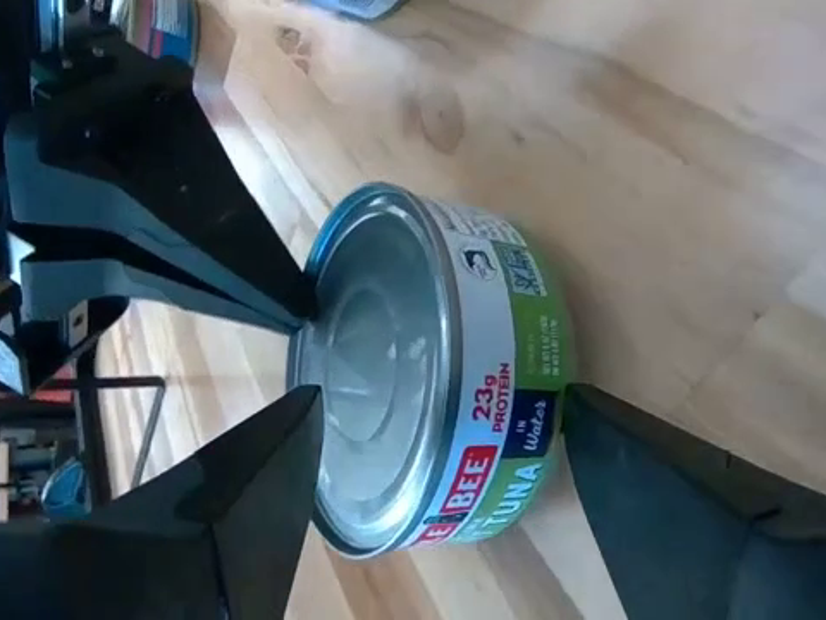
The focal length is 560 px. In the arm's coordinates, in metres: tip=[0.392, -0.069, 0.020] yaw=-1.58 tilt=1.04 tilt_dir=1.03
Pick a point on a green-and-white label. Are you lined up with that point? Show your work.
Green-and-white label: at (534, 353)
Where the gripper would land if it went straight down: (449, 412)
Gap right in the image ≈ 0.010 m
Gap up in the image ≈ 0.011 m
Image right, in the arm's axes = (cos(yaw), sin(yaw)) = (cos(-1.58), sin(-1.58)) = (-0.009, -1.000)
Image up, in the arm's axes = (-sin(yaw), cos(yaw)) = (1.000, -0.009)
Move = gap right · image right + gap up · image up = 0.010 · (-0.009, -1.000) + 0.011 · (1.000, -0.009) = (0.011, -0.010) m
Target = tip + move = (0.392, -0.069) + (0.011, -0.010) = (0.403, -0.079) m
Length of the move = √(0.011² + (-0.010)²) = 0.015 m
Lined up (within 0.02 m)? 0.015 < 0.02, so yes
